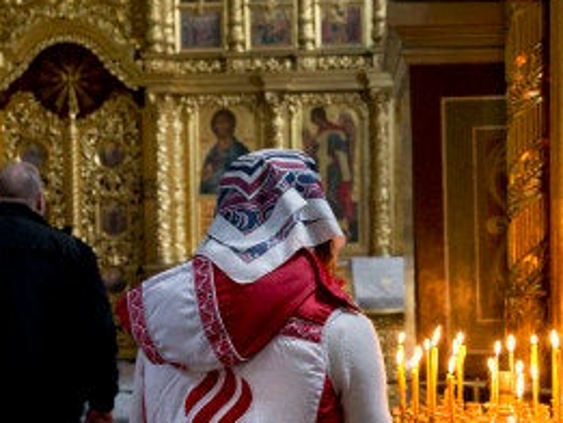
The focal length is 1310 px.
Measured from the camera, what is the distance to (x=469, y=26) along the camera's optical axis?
4.37m

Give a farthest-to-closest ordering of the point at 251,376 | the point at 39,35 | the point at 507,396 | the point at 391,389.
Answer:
the point at 39,35
the point at 391,389
the point at 507,396
the point at 251,376

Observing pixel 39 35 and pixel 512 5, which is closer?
pixel 512 5

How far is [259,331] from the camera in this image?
89.2 inches

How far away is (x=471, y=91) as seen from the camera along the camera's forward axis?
4433mm

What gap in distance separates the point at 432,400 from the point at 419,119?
4.78 feet

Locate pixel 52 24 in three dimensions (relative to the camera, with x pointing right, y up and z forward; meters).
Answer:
(-2.52, 2.06, 14.52)

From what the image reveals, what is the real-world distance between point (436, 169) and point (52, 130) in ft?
35.6

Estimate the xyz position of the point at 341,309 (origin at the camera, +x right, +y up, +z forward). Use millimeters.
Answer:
(108, -176, 2342)

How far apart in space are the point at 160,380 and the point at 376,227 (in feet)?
39.4

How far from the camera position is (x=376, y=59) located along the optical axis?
1448 centimetres

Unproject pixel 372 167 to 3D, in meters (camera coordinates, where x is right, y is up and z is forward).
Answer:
(1.00, 0.49, 14.46)

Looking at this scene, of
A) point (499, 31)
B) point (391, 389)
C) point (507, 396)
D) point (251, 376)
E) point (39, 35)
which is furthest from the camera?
point (39, 35)

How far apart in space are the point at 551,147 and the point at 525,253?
1.11ft

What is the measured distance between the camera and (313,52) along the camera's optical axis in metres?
14.5

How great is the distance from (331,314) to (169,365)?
33 centimetres

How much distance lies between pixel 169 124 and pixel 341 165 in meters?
1.97

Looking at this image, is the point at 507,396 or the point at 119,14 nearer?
the point at 507,396

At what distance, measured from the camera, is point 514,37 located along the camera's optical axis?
13.5 ft

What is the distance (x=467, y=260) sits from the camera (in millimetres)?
4431

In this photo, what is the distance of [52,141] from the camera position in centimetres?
1484

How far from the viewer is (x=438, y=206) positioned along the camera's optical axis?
14.6ft

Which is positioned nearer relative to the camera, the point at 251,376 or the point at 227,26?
the point at 251,376
